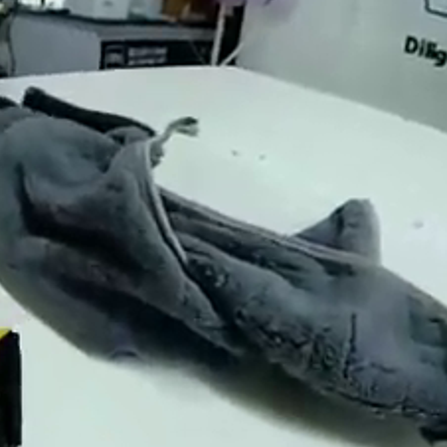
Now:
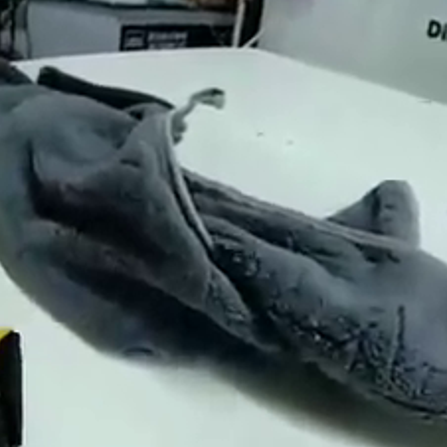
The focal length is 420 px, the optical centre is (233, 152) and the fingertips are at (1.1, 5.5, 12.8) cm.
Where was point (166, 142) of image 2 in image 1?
[145, 169]
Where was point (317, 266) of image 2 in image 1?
[280, 278]
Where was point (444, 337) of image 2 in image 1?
[394, 341]
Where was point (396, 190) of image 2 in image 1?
[359, 210]
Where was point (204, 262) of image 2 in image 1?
[179, 275]
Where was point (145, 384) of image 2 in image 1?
[130, 384]
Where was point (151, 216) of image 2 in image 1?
[133, 237]
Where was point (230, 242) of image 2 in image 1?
[202, 257]
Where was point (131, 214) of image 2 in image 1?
[116, 235]
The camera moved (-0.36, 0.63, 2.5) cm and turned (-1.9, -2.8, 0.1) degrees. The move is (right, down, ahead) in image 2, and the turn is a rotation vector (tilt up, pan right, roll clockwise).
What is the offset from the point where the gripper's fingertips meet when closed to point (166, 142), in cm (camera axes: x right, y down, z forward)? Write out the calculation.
Same point in image 1: (145, 169)
Lens distortion: small
With the camera's turn undone = (145, 169) rotated by (1.9, 2.8, -0.1) degrees = (166, 155)
Disparity in y = 155 - 142 = 13 px
Pixels from centre = 155 - 152 = 3 px
Depth = (focal length × move down - pixels from centre × move ahead) / disparity = (420 × 0.63 - 3 × 2.5) / 13 = (264.6 - 7.5) / 13 = 257.1 / 13 = 19.8 cm
Right of the camera = (x - centre x) × depth / focal length = (166 - 233) × 19.8 / 420 = -3.2 cm
Down from the camera = (y - centre y) × depth / focal length = (142 - 152) × 19.8 / 420 = -0.5 cm
Offset = (right, down, depth) - fingertips = (-3.2, -0.5, 19.8) - (1.1, 5.5, 12.8) = (-4.3, -6.0, 7.0) cm
Between the fingers? no
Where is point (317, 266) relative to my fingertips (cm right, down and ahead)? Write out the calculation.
Same point in image 1: (280, 278)
Lens distortion: too large to triangulate
Depth by eye ≈ 16.7 cm
Right of the camera ≈ 3.5 cm
Down from the camera ≈ 4.7 cm
Offset = (right, down, depth) - fingertips = (3.5, 4.7, 16.7) - (1.1, 5.5, 12.8) = (2.4, -0.8, 3.9) cm
Between the fingers? no
